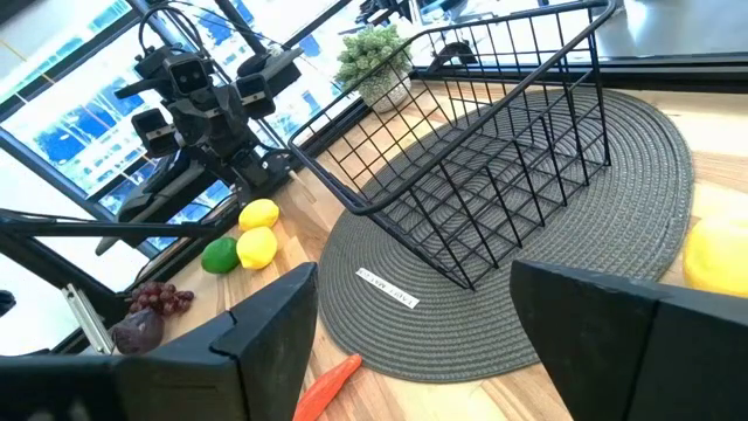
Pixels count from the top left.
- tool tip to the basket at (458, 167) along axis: 0.334 m
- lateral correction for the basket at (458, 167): right
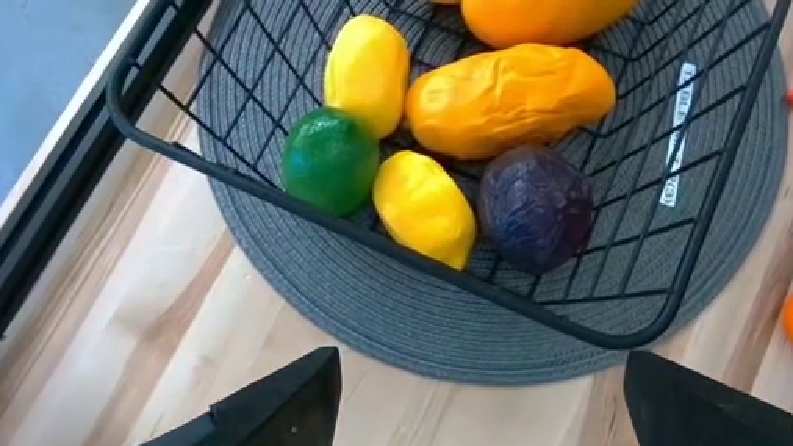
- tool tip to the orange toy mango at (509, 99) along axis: 0.189 m
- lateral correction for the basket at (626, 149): right
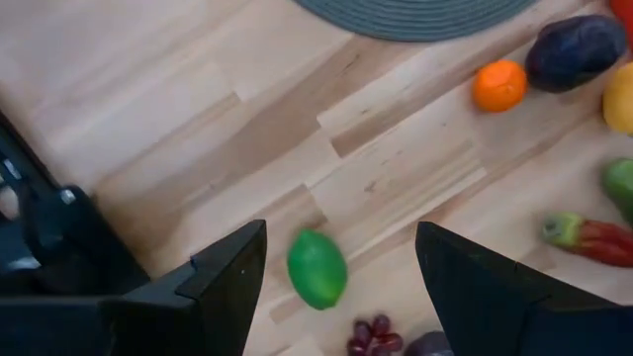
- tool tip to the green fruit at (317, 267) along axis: 0.126 m
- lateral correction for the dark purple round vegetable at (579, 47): right
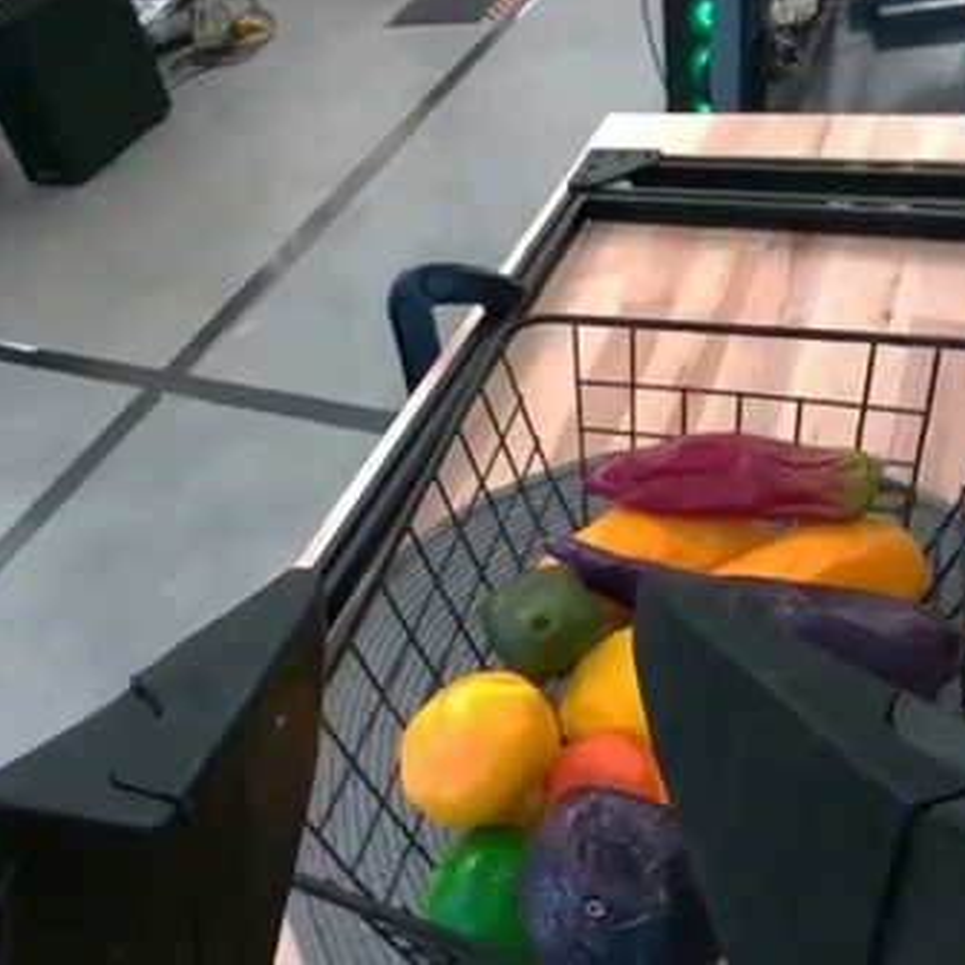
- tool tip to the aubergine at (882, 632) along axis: 0.195 m
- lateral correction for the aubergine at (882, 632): right
